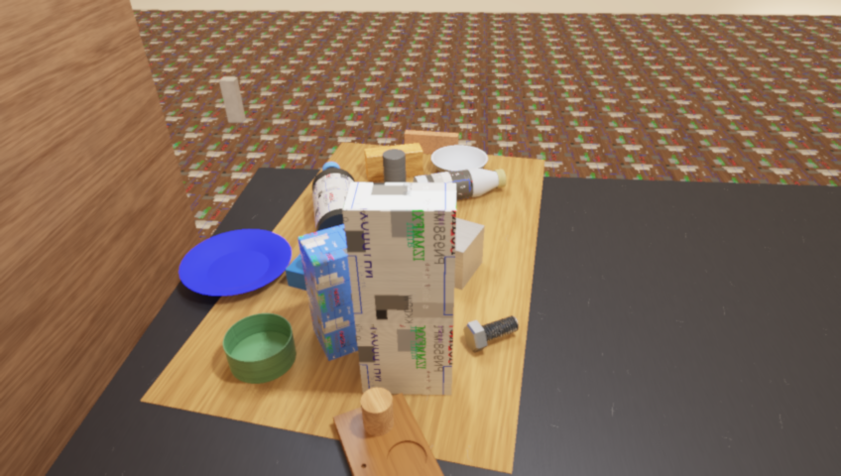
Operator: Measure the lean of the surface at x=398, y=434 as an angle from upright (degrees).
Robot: About 90°
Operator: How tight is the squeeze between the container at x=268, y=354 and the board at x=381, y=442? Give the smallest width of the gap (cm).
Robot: About 9.1 centimeters
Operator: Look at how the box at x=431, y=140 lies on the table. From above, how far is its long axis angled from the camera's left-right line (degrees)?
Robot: About 10°
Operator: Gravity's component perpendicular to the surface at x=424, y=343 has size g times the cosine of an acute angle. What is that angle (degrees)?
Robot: About 90°
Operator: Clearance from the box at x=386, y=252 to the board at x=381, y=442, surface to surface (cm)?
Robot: About 0.7 centimeters
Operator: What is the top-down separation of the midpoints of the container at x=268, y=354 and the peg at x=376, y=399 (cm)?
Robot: About 16.9 centimeters
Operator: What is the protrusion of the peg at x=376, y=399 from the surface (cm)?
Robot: About 3.5 centimeters
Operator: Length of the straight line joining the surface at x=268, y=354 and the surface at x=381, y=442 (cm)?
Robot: About 18.0 centimeters
